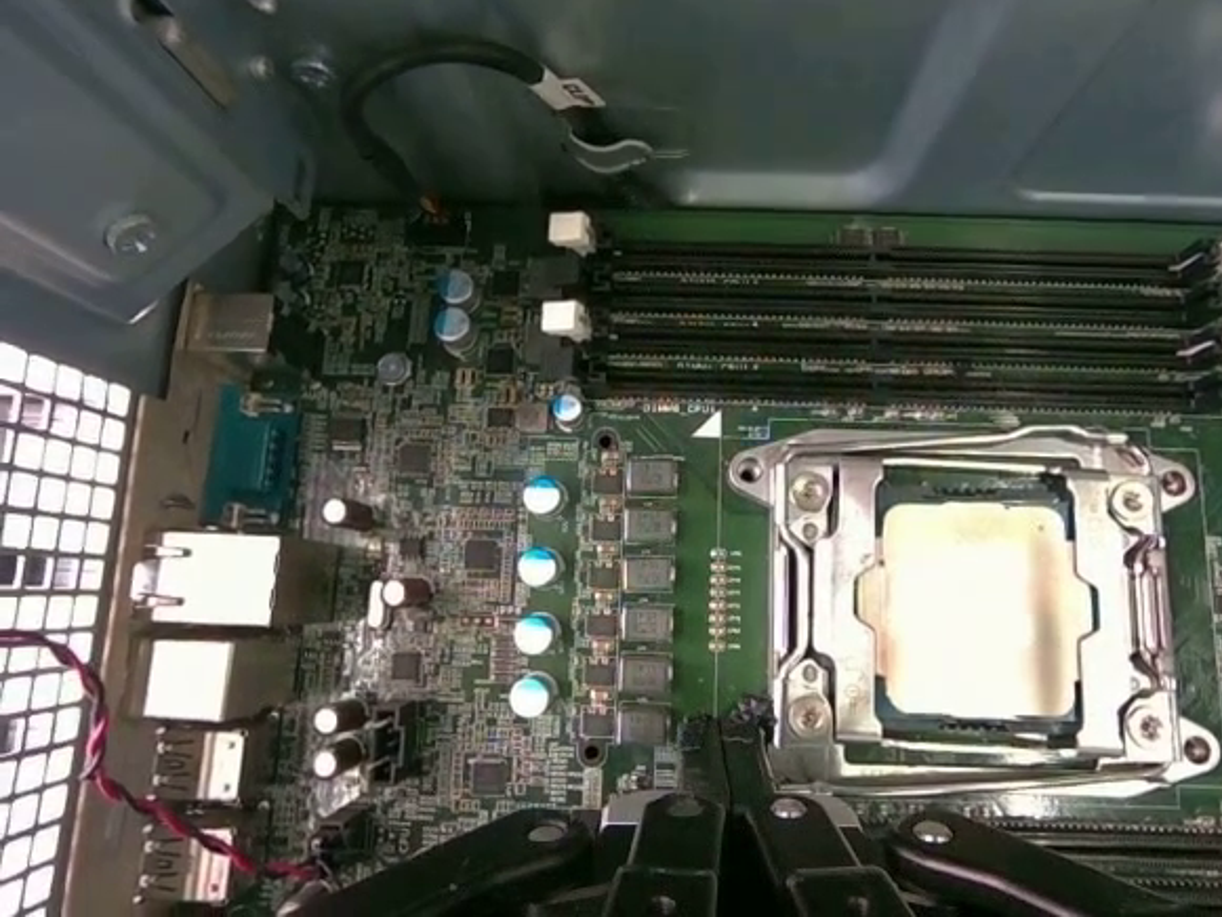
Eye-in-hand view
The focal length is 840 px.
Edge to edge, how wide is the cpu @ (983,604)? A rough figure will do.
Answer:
5 centimeters
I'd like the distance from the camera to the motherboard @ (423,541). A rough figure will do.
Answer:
18 centimeters
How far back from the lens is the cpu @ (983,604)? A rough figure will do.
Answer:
17 centimeters
